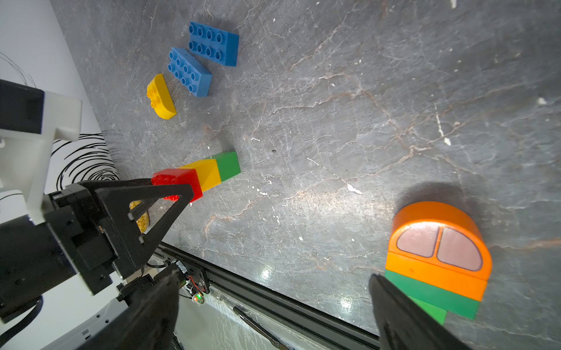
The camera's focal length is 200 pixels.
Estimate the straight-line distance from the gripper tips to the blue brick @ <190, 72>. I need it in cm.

approx 27 centimetres

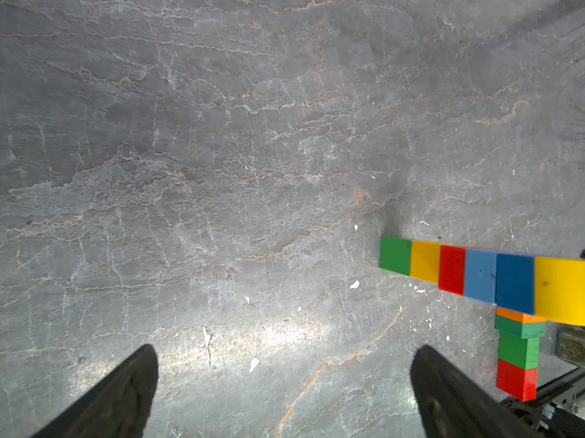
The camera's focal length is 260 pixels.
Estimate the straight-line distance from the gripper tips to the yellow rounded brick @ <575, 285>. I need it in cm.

approx 17 centimetres

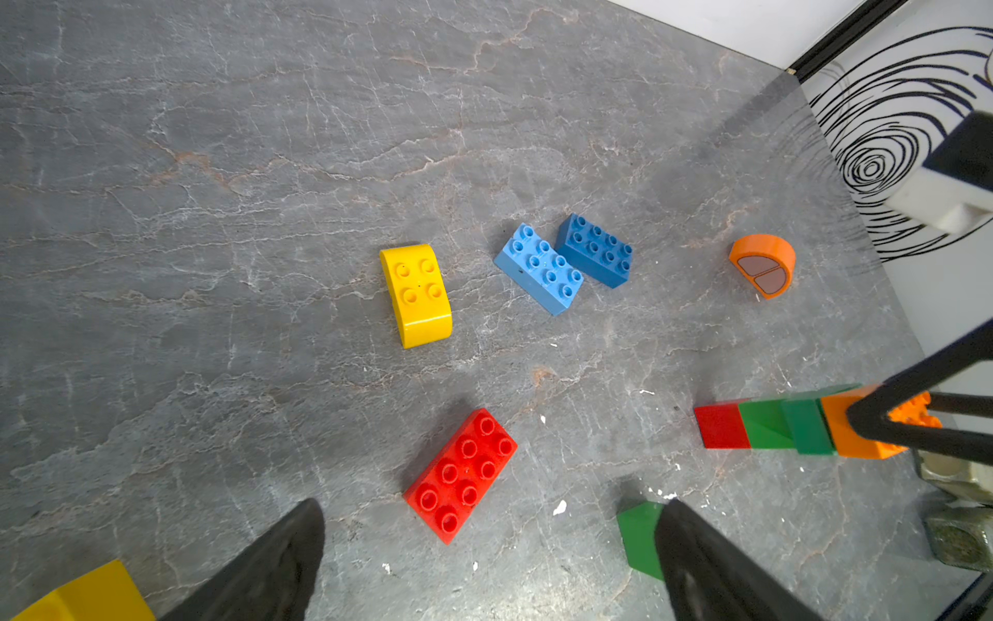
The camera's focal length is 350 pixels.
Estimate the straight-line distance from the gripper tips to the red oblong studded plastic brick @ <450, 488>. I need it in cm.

approx 11 centimetres

